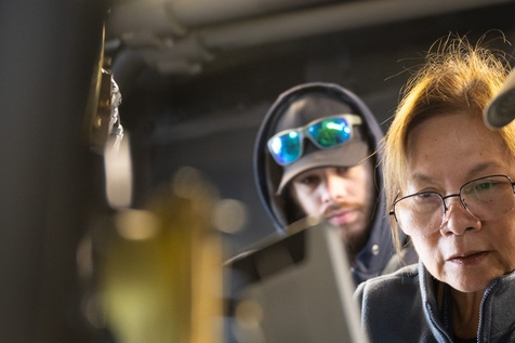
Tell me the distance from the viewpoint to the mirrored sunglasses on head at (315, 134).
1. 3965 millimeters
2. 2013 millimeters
2.
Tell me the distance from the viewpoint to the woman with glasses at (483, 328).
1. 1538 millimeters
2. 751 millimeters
1.
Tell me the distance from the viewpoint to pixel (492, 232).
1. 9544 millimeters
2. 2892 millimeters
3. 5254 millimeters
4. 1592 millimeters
4.
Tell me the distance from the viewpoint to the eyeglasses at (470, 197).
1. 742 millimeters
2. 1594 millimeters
2.
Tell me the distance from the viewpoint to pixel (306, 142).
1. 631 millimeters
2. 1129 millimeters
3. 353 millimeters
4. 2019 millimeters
4.
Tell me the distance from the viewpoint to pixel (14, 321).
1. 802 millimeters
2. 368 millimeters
1.
